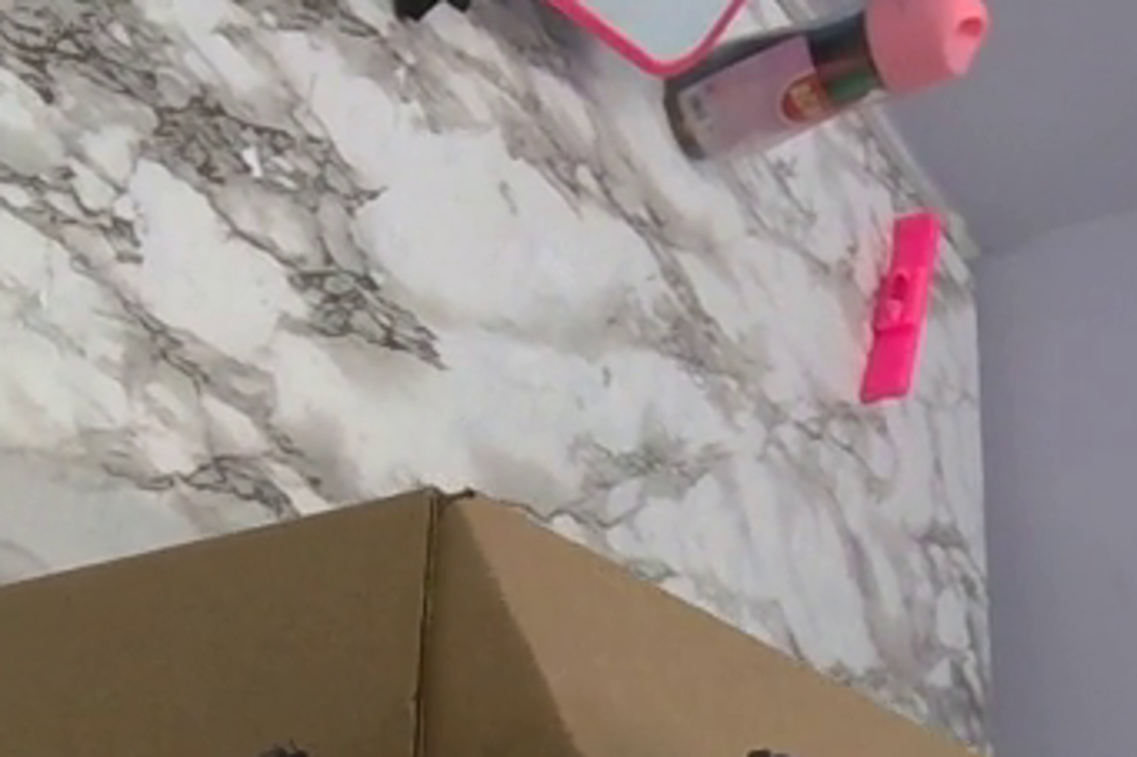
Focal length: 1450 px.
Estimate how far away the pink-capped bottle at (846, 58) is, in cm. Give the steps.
True size ≈ 13.5 cm
Edges: (672, 122), (985, 9)
Size in the image = sqrt((985 - 672)^2 + (122 - 9)^2) = 333 px
Distance = focal length * true size / size in the image = 1450 * 13.5 / 333 = 58.8 cm
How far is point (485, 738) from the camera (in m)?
0.150
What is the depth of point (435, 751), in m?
0.151
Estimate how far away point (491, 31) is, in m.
0.516
